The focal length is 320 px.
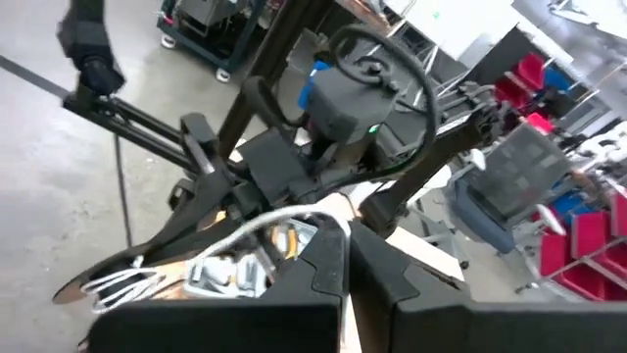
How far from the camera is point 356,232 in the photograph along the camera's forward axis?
0.093 metres

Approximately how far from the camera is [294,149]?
22.2cm

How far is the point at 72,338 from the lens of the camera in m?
0.939

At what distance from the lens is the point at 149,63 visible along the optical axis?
2000 mm

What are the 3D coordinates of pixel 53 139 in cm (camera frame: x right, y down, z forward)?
(-109.8, -16.0, 131.5)

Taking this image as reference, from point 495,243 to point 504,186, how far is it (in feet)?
1.613

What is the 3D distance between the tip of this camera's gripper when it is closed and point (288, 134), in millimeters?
137

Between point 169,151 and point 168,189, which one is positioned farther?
point 168,189

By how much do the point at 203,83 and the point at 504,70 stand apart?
3551mm

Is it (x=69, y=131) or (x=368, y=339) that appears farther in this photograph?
(x=69, y=131)

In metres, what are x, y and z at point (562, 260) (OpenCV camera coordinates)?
(2.069, 0.687, 2.617)

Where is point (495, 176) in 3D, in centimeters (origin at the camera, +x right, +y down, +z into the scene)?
(129.7, -1.4, 226.6)

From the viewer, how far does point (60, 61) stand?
1.613m

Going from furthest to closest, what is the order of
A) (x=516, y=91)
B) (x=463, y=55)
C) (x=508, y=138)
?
(x=463, y=55) → (x=516, y=91) → (x=508, y=138)

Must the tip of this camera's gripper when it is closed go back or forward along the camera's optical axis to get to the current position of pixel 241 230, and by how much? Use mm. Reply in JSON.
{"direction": "forward", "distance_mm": 128}

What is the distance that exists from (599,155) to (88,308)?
3.670 metres

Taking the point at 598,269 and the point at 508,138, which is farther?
the point at 598,269

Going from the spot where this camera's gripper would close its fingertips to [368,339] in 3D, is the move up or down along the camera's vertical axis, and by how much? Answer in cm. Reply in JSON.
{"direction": "down", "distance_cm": 2.1}

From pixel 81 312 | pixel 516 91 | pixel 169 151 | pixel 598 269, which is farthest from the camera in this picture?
pixel 516 91

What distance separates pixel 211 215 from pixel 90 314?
3.479 ft

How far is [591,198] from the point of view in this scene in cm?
281.2

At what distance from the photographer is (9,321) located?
2.922ft

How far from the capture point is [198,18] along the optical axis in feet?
7.215

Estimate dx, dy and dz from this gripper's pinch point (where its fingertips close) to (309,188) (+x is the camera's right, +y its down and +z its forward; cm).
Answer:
(-1.4, -1.1, 10.1)

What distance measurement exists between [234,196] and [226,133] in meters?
0.339

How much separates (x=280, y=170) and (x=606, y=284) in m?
3.686

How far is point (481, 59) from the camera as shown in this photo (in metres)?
4.329
